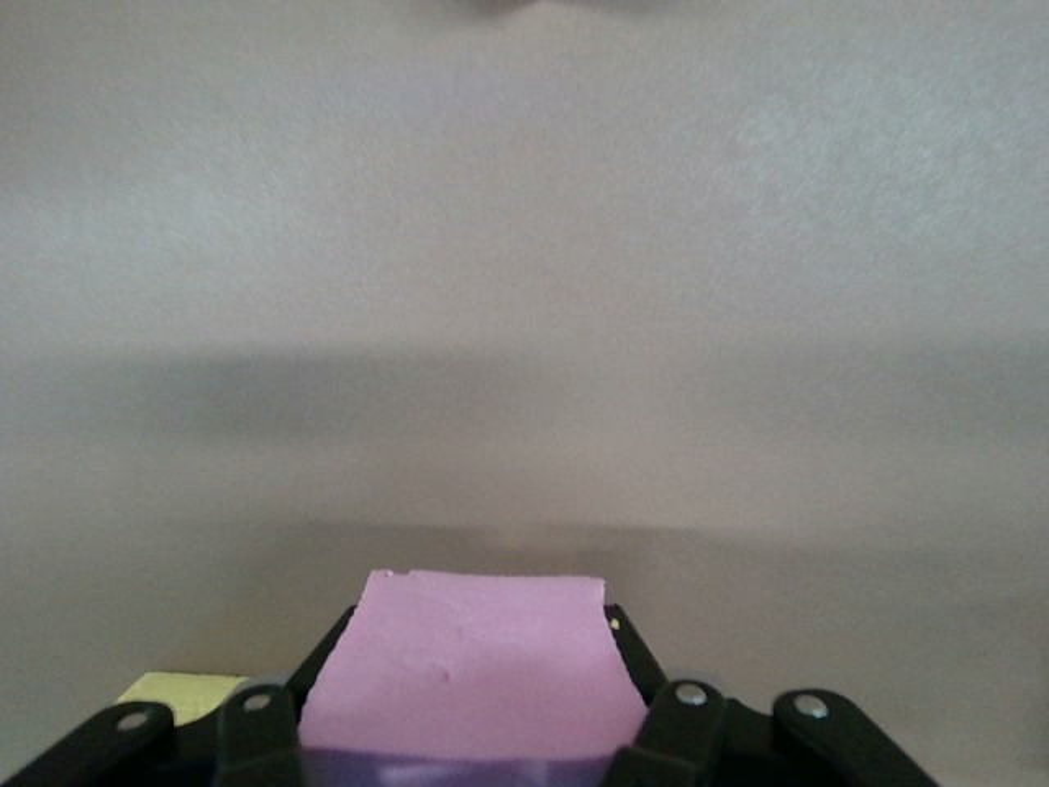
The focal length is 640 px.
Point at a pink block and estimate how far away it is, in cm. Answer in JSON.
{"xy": [472, 689], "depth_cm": 12.3}
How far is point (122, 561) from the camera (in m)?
0.241
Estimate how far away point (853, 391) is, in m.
0.204
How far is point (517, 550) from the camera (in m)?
0.225
